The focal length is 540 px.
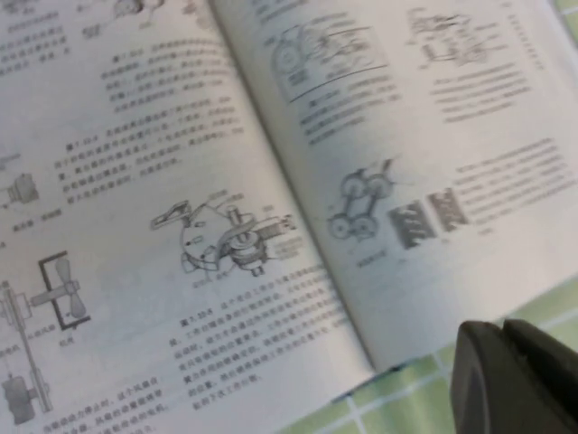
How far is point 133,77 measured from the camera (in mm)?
245

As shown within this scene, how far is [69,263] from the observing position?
0.735 feet

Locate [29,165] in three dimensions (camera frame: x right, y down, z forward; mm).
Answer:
(-108, -25, 232)

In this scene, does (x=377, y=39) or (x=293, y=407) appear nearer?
(x=293, y=407)

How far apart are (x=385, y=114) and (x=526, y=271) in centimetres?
10.6

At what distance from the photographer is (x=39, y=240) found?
225mm

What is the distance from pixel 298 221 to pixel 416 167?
6.7 centimetres

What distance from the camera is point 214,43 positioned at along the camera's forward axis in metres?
0.267

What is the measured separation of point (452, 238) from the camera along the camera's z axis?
0.861ft

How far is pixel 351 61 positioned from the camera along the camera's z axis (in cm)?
27.9

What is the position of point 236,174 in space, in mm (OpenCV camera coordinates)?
(-22, -22, 242)

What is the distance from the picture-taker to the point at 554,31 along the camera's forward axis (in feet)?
1.170

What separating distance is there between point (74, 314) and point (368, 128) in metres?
0.158

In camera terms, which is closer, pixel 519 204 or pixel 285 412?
pixel 285 412

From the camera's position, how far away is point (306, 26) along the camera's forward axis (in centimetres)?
27.4

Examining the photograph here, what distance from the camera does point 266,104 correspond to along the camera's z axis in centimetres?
26.9

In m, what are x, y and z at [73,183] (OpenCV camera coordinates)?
(-0.090, -0.017, 0.232)

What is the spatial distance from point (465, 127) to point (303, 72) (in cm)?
9.6

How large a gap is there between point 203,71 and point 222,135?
0.109 ft

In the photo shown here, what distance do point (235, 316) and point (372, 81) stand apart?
0.460 feet

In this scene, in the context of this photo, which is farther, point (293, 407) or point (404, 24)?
point (404, 24)
